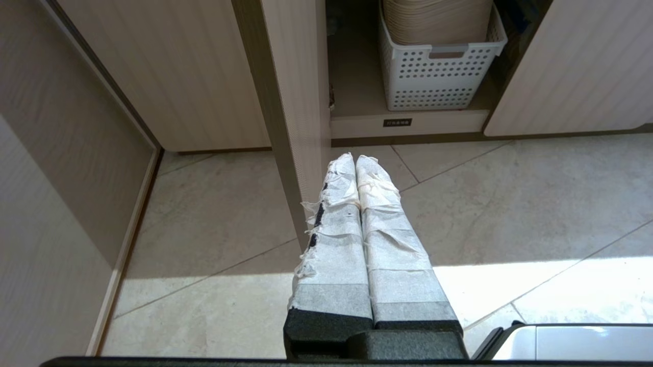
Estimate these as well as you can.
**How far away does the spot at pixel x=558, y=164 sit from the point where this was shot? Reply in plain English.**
About 0.866 m from the camera.

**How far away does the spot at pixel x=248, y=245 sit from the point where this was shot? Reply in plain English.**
About 0.776 m from the camera.

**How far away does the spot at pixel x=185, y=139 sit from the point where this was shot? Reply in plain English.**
About 0.846 m from the camera.

